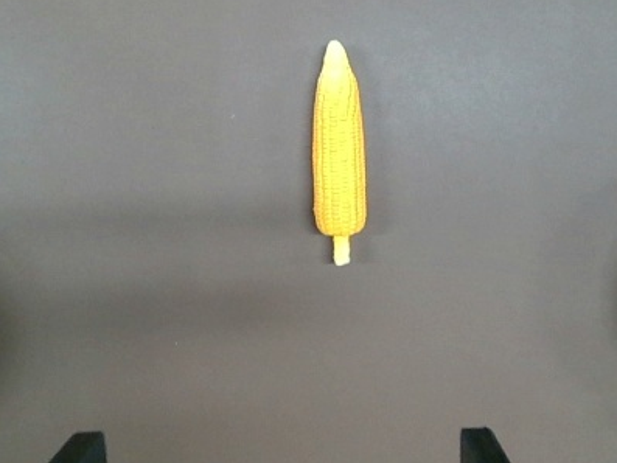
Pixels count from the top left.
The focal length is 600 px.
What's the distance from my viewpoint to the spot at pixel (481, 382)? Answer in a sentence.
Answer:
The camera sees the spot at pixel (481, 382) at a depth of 61.8 cm.
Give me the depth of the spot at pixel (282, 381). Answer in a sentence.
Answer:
The z-distance from the camera to the spot at pixel (282, 381) is 63.0 cm.
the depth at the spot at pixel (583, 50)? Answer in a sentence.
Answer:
The spot at pixel (583, 50) sits 55.9 cm from the camera.
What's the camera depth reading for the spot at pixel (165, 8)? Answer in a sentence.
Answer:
The spot at pixel (165, 8) lies at roughly 57.6 cm from the camera.
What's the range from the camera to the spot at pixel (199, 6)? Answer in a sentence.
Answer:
Along the camera's viewing axis, the spot at pixel (199, 6) is 57.4 cm out.
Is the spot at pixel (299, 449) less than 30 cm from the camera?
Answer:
nope
